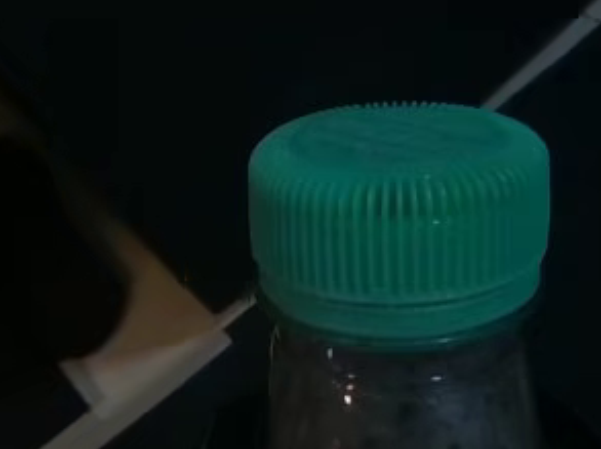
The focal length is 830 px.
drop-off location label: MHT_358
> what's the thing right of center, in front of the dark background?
a clear bottle with a green cap
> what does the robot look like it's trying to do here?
it seems to be handling or reaching for a capped bottle with the gripper.
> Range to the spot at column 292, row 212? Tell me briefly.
Its depth is about 7.1 cm.
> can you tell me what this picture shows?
a close-up of a clear bottle with a ridged green screw cap against a very dark background, with pale blurry pieces at the lower left and upper right.
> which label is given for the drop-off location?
MHT_358
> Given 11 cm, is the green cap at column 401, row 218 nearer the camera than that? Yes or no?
Yes
